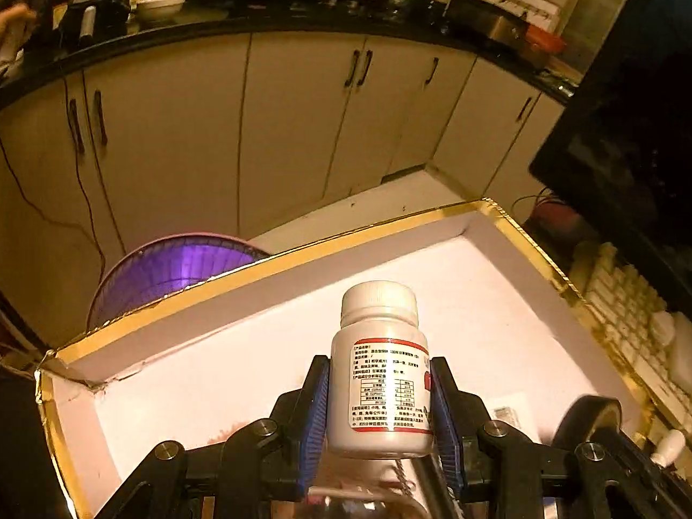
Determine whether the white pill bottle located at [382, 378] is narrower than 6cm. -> yes
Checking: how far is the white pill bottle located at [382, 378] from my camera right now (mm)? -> 98mm
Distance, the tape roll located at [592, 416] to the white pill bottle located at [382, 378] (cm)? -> 12cm
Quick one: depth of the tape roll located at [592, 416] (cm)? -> 13cm
